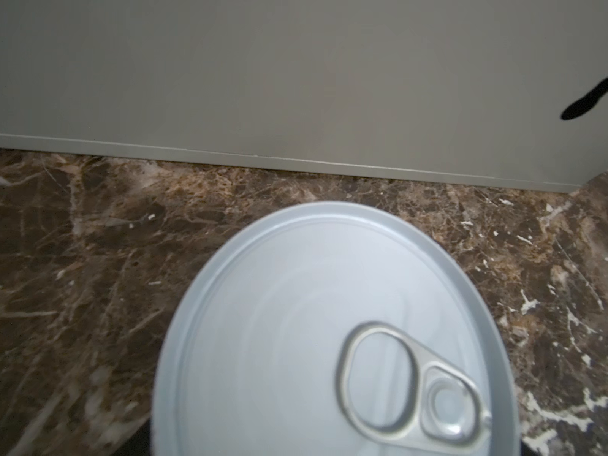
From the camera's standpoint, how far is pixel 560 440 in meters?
0.109

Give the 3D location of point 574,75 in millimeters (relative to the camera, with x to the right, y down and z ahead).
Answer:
(119, -63, 104)

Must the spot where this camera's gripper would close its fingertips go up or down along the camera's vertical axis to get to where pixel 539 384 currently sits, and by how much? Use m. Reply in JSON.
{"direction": "down", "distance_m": 0.022}

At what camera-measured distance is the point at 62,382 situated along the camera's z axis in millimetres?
100

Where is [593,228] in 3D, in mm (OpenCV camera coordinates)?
(208, 1, 169)

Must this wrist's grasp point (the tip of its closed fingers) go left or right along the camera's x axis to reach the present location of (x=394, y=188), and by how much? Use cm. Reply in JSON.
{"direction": "right", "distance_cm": 5.3}

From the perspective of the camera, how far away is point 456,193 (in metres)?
0.166

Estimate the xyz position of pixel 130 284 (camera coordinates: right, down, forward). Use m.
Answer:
(-0.075, 0.023, 0.118)

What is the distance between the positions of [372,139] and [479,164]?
0.075 m

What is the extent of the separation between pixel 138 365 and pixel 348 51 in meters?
0.140

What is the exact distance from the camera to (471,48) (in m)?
0.095

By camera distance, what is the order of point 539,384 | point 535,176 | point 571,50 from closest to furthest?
point 571,50
point 539,384
point 535,176

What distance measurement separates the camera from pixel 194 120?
4.92 inches

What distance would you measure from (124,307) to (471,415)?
0.149 metres

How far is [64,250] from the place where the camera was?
121mm

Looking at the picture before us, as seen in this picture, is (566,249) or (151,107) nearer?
(151,107)

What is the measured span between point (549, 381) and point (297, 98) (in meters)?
0.178

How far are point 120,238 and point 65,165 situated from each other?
0.051 meters

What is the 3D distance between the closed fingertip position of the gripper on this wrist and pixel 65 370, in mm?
95

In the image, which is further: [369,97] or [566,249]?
[566,249]

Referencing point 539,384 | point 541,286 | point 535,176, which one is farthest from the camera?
point 535,176

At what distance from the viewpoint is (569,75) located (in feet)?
0.340

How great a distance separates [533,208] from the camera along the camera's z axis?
0.556 feet

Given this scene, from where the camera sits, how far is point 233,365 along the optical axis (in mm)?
102

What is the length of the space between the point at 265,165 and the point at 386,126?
6.9cm

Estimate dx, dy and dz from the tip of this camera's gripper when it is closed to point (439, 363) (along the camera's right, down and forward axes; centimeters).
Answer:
(5.5, 0.6, 1.7)

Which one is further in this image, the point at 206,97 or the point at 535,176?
the point at 535,176
